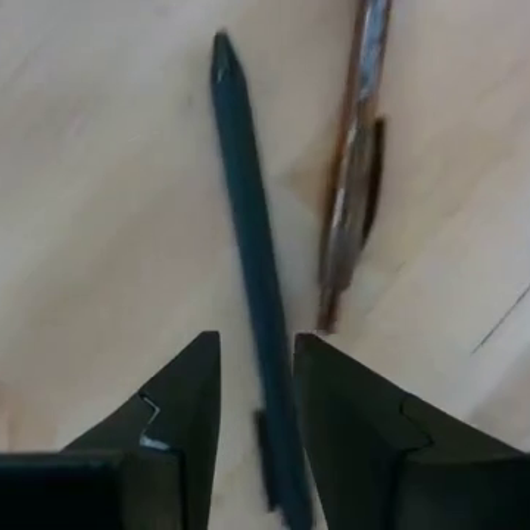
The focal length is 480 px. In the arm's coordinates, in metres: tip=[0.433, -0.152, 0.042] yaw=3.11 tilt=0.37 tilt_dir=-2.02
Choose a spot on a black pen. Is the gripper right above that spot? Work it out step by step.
Black pen: pixel (252, 265)
Going straight down, the gripper lands at: (236, 337)
Error right in the picture ~ 0.002 m
Error up in the picture ~ 0.020 m
Picture right, in the arm's axes = (cos(yaw), sin(yaw)) = (cos(3.11), sin(3.11)) = (-1.000, 0.032)
Picture up, in the arm's axes = (-sin(yaw), cos(yaw)) = (-0.032, -1.000)
Move = error right * picture right + error up * picture up = 0.002 * (-1.000, 0.032) + 0.020 * (-0.032, -1.000) = (-0.003, -0.020) m
Goal = tip + move = (0.433, -0.152) + (-0.003, -0.020) = (0.430, -0.172) m
Distance to move = sqrt((-0.003)**2 + (-0.020)**2) = 0.02022 m
Lined up (within 0.02 m)? 0.02022 >= 0.02, so no
